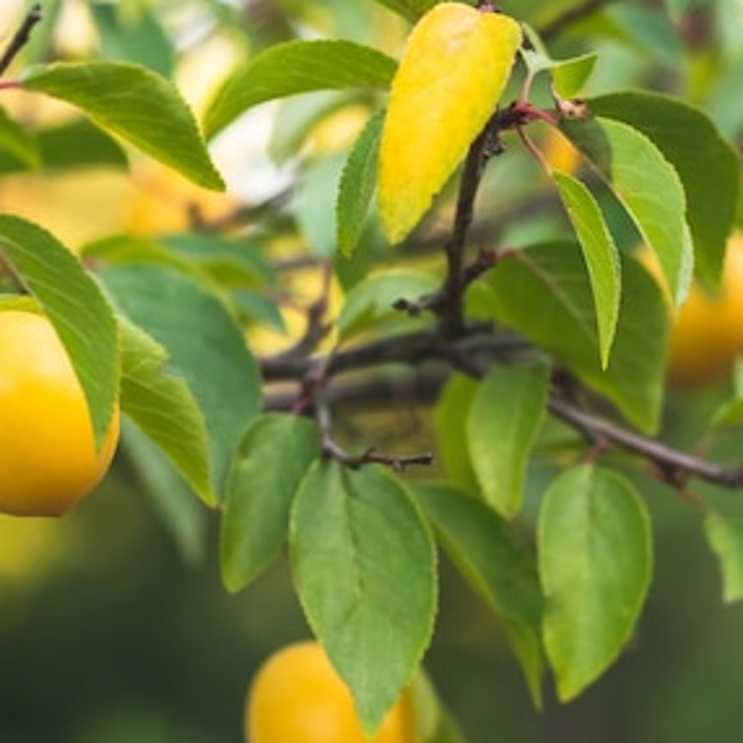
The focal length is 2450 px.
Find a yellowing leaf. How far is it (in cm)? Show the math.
Location: (440, 107)
Edges: (385, 235), (479, 11)
Apparent size = √((479 - 385)² + (235 - 11)²) = 243 px
Physical size ≈ 3.6 cm
Depth = focal length · physical size / apparent size = 2450 · 3.6 / 243 = 36.3 cm
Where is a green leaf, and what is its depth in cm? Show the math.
Location: (365, 580)
Edges: (341, 466), (383, 718)
Apparent size = √((383 - 341)² + (718 - 466)²) = 255 px
Physical size ≈ 4.5 cm
Depth = focal length · physical size / apparent size = 2450 · 4.5 / 255 = 43.2 cm
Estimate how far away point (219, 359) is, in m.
0.483
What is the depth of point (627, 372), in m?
0.486
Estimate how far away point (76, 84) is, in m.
0.376
